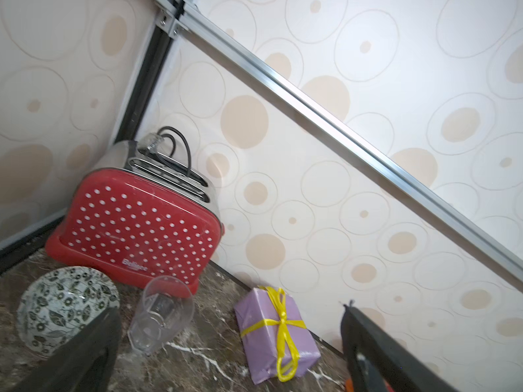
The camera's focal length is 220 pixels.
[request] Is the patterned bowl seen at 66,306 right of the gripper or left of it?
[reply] From what I can see, left.
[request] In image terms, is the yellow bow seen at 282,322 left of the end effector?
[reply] No
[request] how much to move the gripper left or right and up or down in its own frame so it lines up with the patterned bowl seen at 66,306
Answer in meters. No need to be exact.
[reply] Move the gripper 0.24 m left and 0.20 m down.
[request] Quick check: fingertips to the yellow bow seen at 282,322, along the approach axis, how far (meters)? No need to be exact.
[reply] It's 0.22 m.
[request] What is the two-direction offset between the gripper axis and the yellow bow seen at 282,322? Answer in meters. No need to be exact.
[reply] To line the gripper up with the yellow bow seen at 282,322 in its own frame, it should move 0.11 m right and 0.32 m down.
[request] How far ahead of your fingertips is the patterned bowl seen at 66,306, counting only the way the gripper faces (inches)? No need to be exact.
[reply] 6 in from the fingertips.
